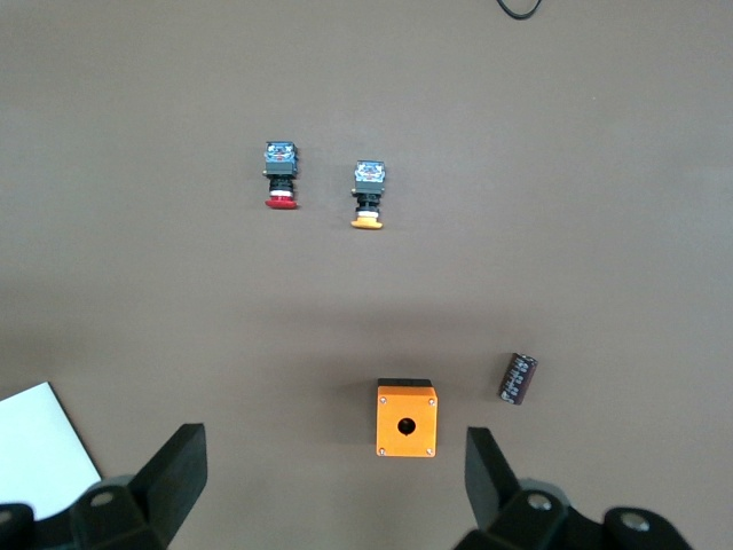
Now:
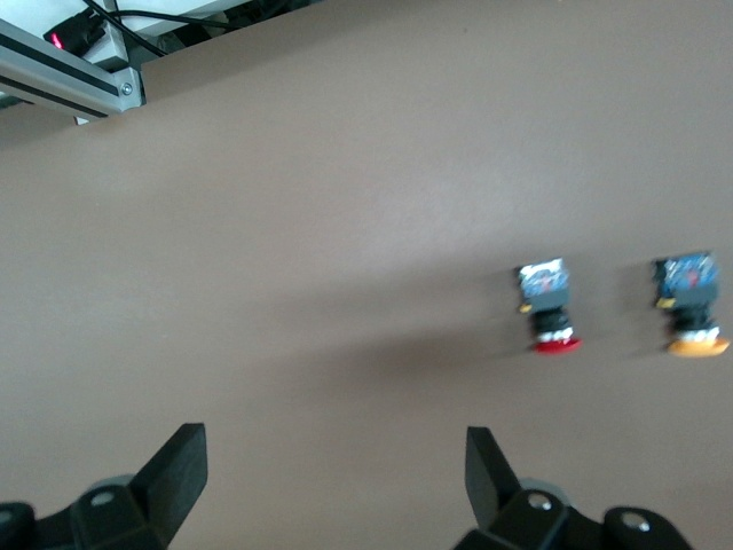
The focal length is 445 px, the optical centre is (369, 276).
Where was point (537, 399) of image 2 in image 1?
[266, 241]
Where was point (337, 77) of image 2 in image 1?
out of view
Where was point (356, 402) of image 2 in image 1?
[140, 218]
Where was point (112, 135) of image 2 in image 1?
out of view
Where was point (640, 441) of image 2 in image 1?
[325, 284]
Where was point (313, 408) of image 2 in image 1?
[107, 215]
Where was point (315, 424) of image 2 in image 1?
[106, 228]
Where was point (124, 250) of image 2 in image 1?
out of view
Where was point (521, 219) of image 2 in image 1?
[283, 114]
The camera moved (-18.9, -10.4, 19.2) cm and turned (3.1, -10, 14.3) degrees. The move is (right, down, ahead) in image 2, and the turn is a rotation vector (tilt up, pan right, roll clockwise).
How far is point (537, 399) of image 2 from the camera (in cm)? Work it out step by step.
Same point in image 1: (266, 241)
Lens distortion: small
Without the rotation = (266, 241) rotated by (-3.1, 10, -14.3) degrees = (342, 282)
Shift in x = 342 - 537 = -195 px
Pixels from centre = 342 - 369 = -27 px
Depth = (focal length * move right - pixels from centre * move ahead) / shift = (445 * (-18.9) - (-27) * 19.2) / (-195) = (-8410.5 - (-518.4)) / (-195) = -7892.1 / (-195) = 40.5 cm
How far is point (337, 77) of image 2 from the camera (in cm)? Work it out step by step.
Same point in image 1: out of view, so can't triangulate
Depth by eye: about 40.9 cm
